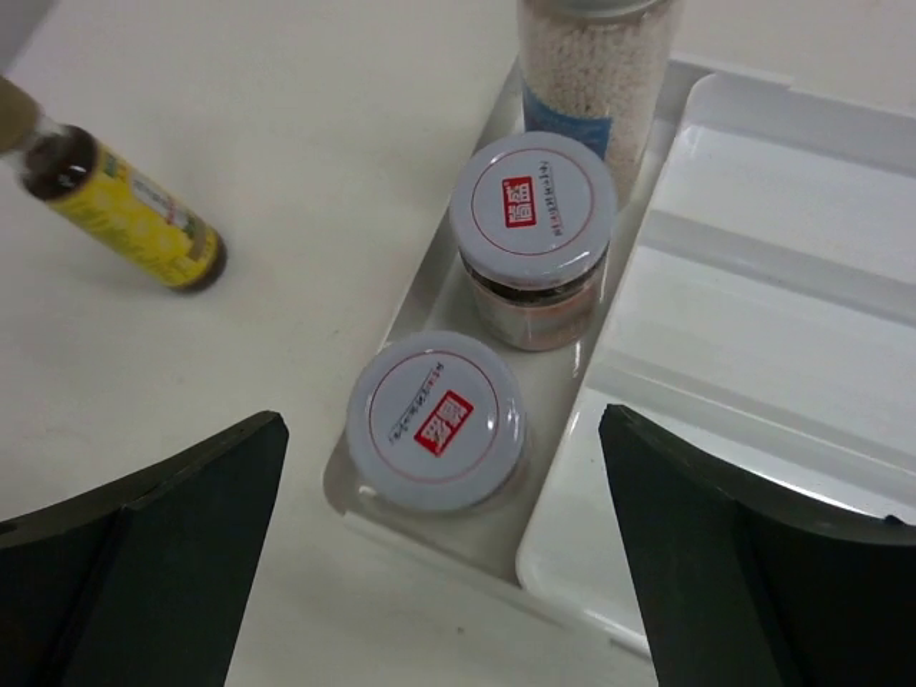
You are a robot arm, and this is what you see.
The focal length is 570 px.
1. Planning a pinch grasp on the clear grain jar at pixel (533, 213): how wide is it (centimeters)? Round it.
6 centimeters
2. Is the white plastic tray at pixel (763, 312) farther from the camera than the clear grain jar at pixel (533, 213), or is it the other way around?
The white plastic tray
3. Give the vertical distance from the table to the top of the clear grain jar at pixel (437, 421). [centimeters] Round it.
10 centimeters
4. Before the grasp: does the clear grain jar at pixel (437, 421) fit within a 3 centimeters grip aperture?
No
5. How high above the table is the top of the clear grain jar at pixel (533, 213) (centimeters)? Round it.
10 centimeters
